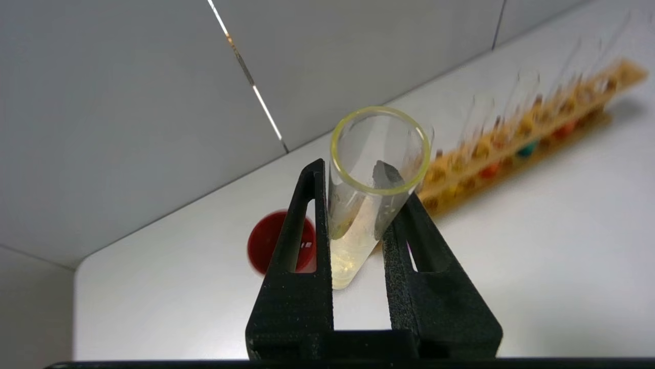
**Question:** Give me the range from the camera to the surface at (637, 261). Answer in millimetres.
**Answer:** Approximately 366 millimetres.

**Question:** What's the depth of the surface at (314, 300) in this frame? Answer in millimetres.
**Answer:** Approximately 75 millimetres.

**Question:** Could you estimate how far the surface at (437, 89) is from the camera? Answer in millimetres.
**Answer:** Approximately 558 millimetres.

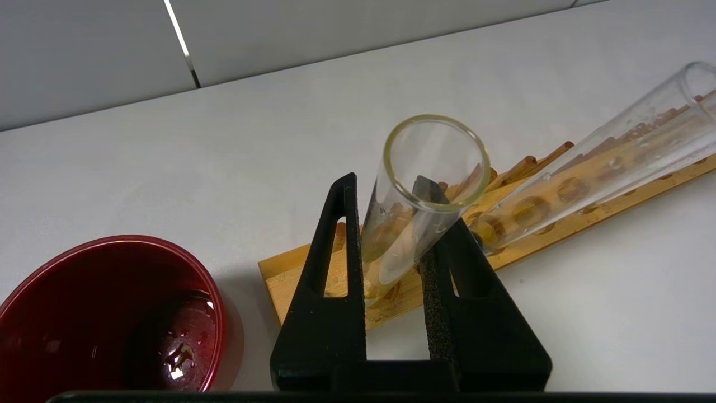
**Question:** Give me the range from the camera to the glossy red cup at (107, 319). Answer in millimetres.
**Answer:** Approximately 180 millimetres.

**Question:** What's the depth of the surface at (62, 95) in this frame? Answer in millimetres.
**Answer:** Approximately 248 millimetres.

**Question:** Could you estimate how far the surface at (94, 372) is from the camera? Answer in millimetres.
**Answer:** Approximately 175 millimetres.

